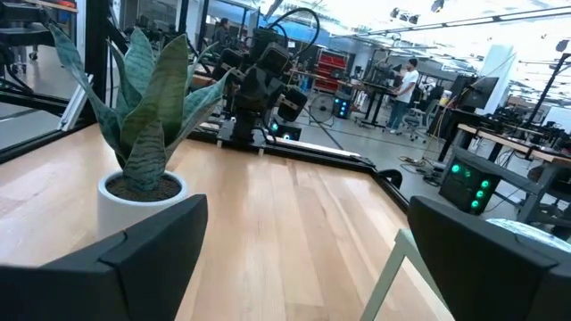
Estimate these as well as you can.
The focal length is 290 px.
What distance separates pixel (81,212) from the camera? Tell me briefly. Relative to the camera, pixel (81,212) sits at a depth of 14.7 in.
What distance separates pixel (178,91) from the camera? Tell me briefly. Relative to the camera, pixel (178,91) sits at a depth of 10.3 in.
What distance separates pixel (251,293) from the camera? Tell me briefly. Relative to the camera, pixel (251,293) sits at a depth of 12.4 in.
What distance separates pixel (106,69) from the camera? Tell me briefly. Relative to the camera, pixel (106,69) sits at a depth of 26.4 in.
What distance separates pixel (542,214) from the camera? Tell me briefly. Relative to the camera, pixel (542,214) sits at a depth of 107.7 in.
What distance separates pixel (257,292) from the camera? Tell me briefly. Relative to the camera, pixel (257,292) sits at a depth of 12.6 in.
